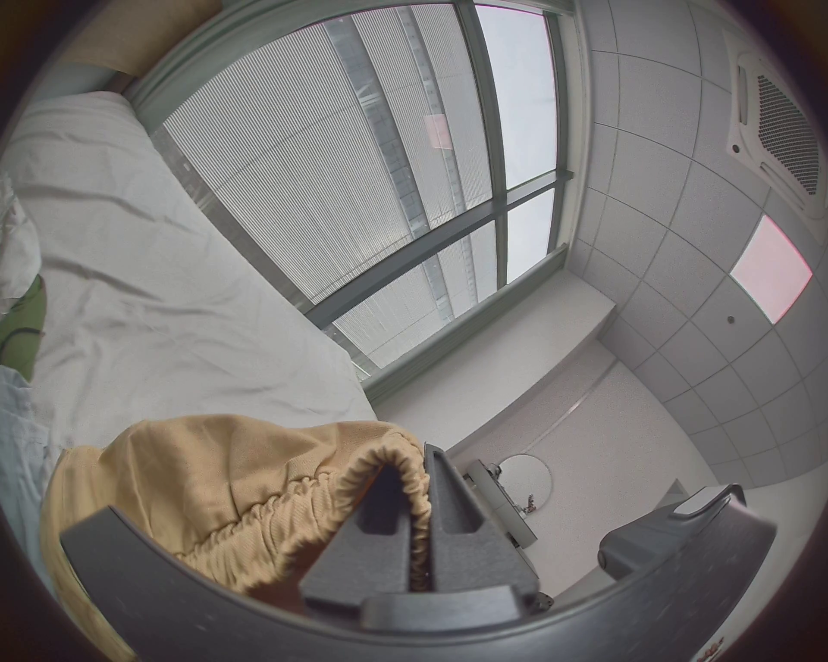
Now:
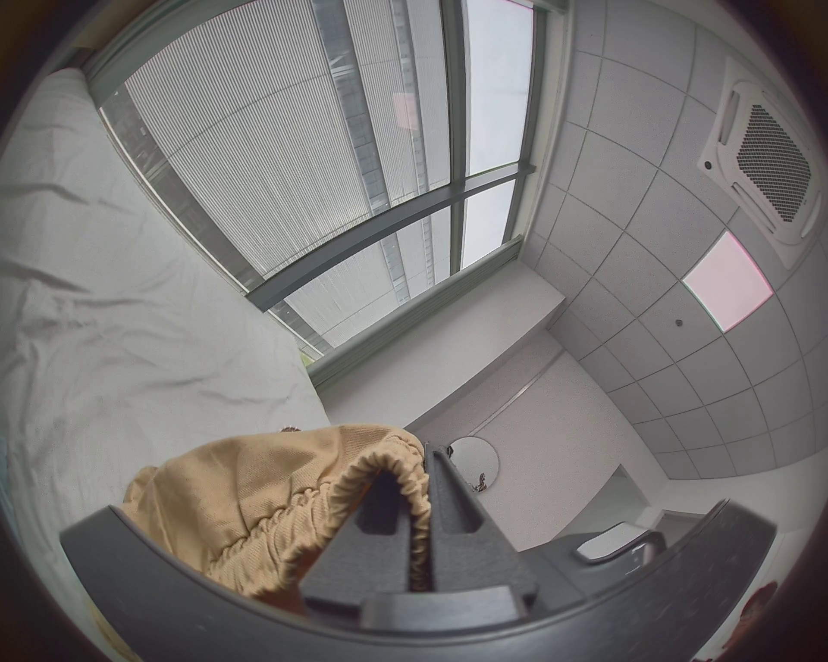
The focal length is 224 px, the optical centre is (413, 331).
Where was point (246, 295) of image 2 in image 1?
[303, 314]
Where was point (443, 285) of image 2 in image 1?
[490, 301]
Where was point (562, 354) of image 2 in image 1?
[616, 364]
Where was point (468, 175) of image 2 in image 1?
[509, 188]
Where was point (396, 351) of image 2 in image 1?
[446, 367]
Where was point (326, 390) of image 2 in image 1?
[378, 407]
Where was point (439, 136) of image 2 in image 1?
[477, 153]
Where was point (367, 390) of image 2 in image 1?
[419, 406]
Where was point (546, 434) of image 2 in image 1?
[601, 450]
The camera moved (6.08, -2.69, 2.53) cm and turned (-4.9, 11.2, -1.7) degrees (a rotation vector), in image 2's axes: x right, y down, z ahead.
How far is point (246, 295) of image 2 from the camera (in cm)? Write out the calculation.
Match in image 1: (303, 314)
Lens distortion: too large to triangulate
Depth by eye ≈ 119.3 cm
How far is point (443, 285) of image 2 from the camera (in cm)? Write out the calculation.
Match in image 1: (490, 301)
Lens distortion: small
Corrected for the turn = (490, 301) rotated by (4.9, -11.2, 1.7) degrees = (445, 285)
Parallax in x = 445 - 443 = 2 px, too small to triangulate
Depth by eye ≈ 211.9 cm
